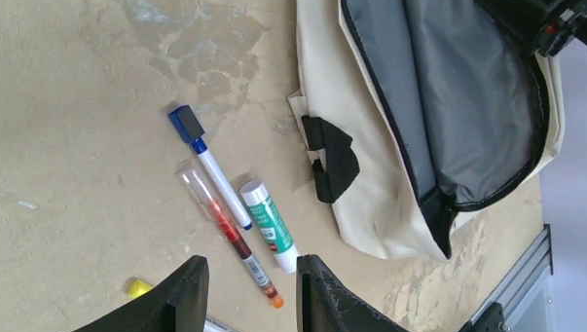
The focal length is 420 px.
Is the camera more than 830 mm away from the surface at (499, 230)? no
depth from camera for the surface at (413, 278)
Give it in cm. about 47.9 cm
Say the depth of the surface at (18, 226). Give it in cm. about 22.4 cm
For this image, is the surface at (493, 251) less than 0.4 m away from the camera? no
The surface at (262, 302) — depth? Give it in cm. about 33.7 cm
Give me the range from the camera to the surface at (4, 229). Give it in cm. about 22.0 cm
